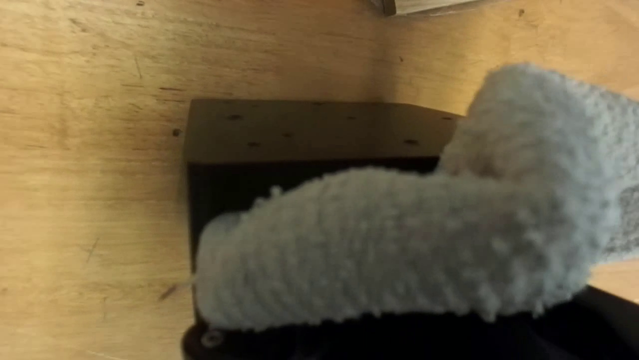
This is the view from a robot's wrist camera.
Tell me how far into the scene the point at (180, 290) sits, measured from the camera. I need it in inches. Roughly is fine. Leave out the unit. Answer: 9
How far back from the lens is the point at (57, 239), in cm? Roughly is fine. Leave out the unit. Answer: 20
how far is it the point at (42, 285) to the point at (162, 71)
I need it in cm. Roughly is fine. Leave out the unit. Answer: 14
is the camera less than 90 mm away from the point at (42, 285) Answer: no
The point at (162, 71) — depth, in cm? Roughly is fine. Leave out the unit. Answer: 20
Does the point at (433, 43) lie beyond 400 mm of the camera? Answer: no
